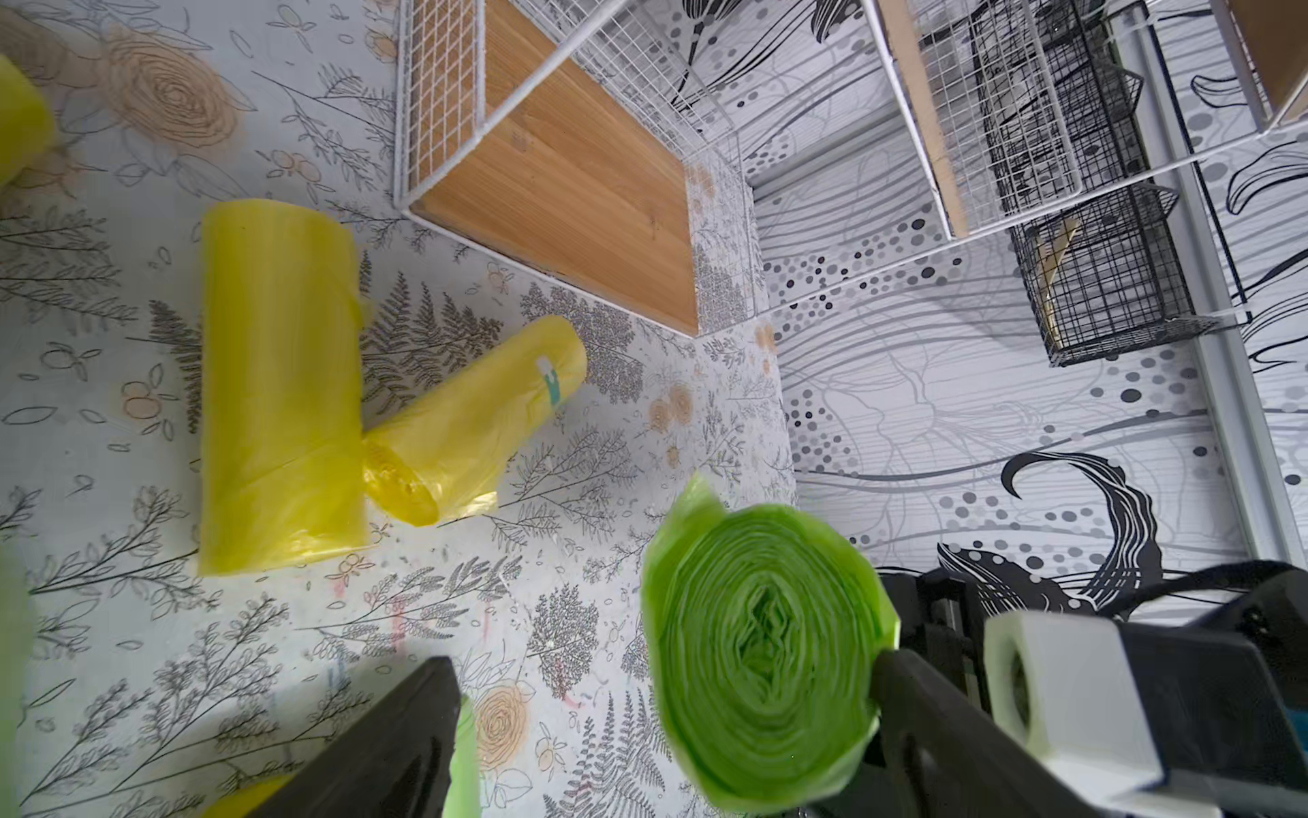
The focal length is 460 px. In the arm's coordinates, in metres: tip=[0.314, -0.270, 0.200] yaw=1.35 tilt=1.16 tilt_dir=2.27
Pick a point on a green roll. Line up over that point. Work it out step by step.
Green roll: at (765, 603)
Where the gripper would land: (662, 672)
Error right in the picture ≈ 0.012 m
Error up in the picture ≈ 0.012 m
Picture right, in the arm's axes = (cos(yaw), sin(yaw)) = (cos(1.35), sin(1.35)) = (0.219, 0.976)
Picture up, in the arm's axes = (-sin(yaw), cos(yaw)) = (-0.976, 0.219)
Move = error right * picture right + error up * picture up = 0.012 * (0.219, 0.976) + 0.012 * (-0.976, 0.219) = (-0.009, 0.014) m
Goal = tip + move = (0.314, -0.270) + (-0.009, 0.014) = (0.305, -0.256) m
Distance to move = sqrt((-0.009)^2 + 0.014^2) = 0.017 m
Already lined up (within 0.02 m)? 0.017 < 0.02, so yes
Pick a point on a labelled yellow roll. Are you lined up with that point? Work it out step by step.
Labelled yellow roll: at (438, 452)
Where the gripper would land: (662, 672)
Error right in the picture ≈ 0.018 m (measured in the arm's xy plane; from this camera angle, the point appears left of the landing spot)
Error up in the picture ≈ 0.070 m
Picture right, in the arm's axes = (cos(yaw), sin(yaw)) = (cos(1.35), sin(1.35)) = (0.219, 0.976)
Picture up, in the arm's axes = (-sin(yaw), cos(yaw)) = (-0.976, 0.219)
Move = error right * picture right + error up * picture up = 0.018 * (0.219, 0.976) + 0.070 * (-0.976, 0.219) = (-0.064, 0.033) m
Goal = tip + move = (0.314, -0.270) + (-0.064, 0.033) = (0.250, -0.237) m
Distance to move = sqrt((-0.064)^2 + 0.033^2) = 0.072 m
Lined up (within 0.02 m)? 0.072 >= 0.02, so no
